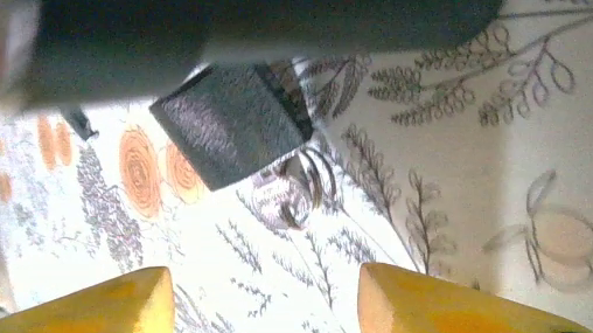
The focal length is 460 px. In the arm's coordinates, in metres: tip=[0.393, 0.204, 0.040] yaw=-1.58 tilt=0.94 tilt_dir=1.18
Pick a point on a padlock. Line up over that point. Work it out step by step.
Padlock: at (228, 120)
Going straight down, the gripper lands at: (351, 252)
Offset right in the image ≈ -0.020 m
Offset up in the image ≈ 0.032 m
Image right, in the arm's axes = (cos(yaw), sin(yaw)) = (cos(-1.58), sin(-1.58)) = (-0.009, -1.000)
Image up, in the arm's axes = (-sin(yaw), cos(yaw)) = (1.000, -0.009)
Move = offset right · image right + offset up · image up = -0.020 · (-0.009, -1.000) + 0.032 · (1.000, -0.009) = (0.032, 0.020) m
Target = tip + move = (0.393, 0.204) + (0.032, 0.020) = (0.425, 0.224) m
Distance to move = √(0.032² + 0.020²) = 0.038 m
Lined up already (within 0.02 m)? 0.038 ≥ 0.02, so no
